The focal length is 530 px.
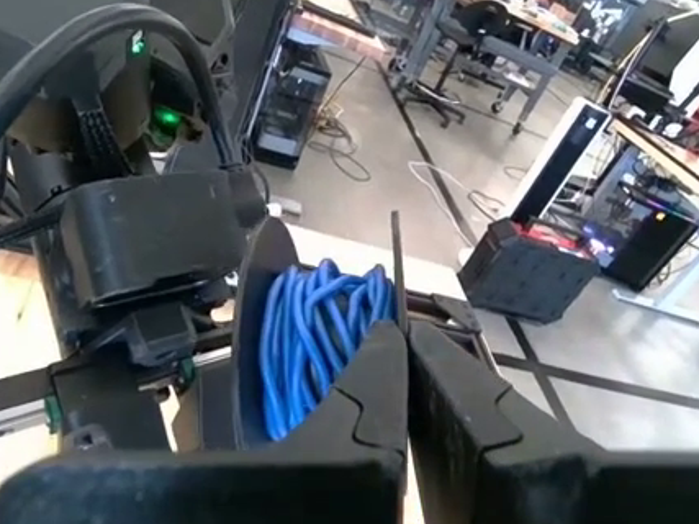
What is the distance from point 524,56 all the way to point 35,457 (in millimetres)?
4991

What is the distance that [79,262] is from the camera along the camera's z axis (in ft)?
0.571

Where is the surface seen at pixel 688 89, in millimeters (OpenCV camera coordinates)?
(2230, -1136, 3386)

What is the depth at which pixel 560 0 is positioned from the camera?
15.527 ft

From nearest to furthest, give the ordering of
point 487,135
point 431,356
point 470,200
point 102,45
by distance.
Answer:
point 431,356
point 102,45
point 470,200
point 487,135

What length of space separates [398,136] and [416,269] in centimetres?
321.7

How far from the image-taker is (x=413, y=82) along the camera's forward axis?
4.704 meters

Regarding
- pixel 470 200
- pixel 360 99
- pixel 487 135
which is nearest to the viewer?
pixel 470 200

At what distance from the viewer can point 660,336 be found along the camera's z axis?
9.366 ft

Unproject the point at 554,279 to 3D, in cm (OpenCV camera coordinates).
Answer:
(91.4, 7.6, 233.4)

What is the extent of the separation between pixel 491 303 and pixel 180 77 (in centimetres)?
225.4

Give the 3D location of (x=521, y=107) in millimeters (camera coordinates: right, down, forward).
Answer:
(1727, -1556, 5225)

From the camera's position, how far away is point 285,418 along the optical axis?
120 millimetres

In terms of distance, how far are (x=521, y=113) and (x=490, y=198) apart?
78.25 inches

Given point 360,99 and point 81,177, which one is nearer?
point 81,177

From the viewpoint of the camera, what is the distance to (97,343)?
0.209 metres

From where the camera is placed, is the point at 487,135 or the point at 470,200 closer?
the point at 470,200

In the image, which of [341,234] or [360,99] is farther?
[360,99]

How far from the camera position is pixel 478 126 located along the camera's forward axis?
4.908 meters

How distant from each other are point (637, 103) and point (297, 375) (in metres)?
4.132

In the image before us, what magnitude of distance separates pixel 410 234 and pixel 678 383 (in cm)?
149.5

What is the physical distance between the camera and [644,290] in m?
3.213

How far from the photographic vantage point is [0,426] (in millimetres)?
189
